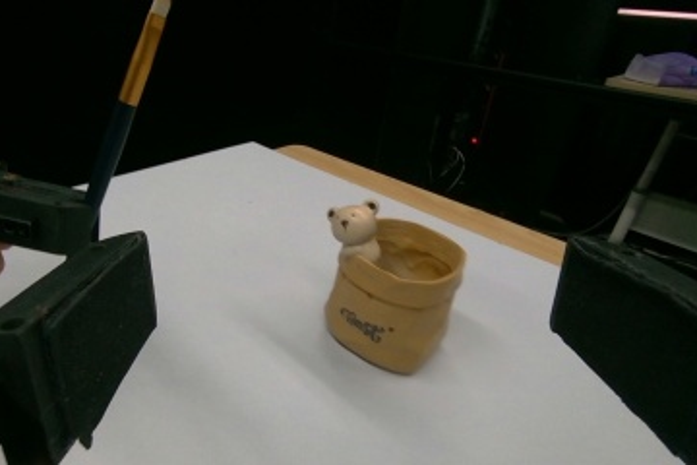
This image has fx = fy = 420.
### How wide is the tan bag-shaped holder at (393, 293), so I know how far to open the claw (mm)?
71mm

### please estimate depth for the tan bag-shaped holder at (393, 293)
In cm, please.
24.4cm

